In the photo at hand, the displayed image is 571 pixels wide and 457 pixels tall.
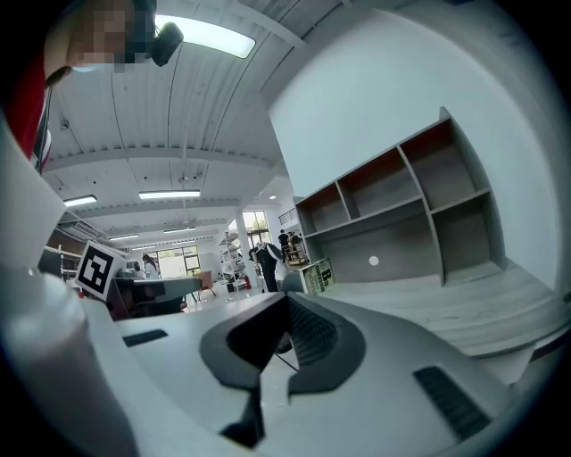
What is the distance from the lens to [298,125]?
875mm

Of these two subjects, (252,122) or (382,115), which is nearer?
(382,115)

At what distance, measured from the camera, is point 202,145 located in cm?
176.2

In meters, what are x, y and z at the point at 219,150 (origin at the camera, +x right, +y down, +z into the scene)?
(-1.136, -1.297, 1.984)

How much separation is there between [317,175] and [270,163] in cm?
216.6

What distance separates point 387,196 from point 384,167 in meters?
0.135

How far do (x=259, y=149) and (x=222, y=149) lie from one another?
2.159ft

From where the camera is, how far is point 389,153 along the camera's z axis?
412 millimetres

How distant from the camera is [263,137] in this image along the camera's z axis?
79.89 inches

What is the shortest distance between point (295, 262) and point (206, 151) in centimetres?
400.4

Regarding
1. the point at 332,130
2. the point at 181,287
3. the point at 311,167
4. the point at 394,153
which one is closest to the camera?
the point at 181,287

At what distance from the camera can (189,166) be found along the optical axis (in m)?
2.084

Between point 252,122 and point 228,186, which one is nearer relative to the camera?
point 252,122

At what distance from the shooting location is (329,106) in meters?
0.662

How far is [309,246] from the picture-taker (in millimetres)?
783

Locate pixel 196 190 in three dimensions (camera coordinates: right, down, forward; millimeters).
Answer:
(-1731, -697, 2301)

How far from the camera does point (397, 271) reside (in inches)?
20.23

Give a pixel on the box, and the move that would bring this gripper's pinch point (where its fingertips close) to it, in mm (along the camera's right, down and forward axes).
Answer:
(318,275), offset (193, 221, 608)
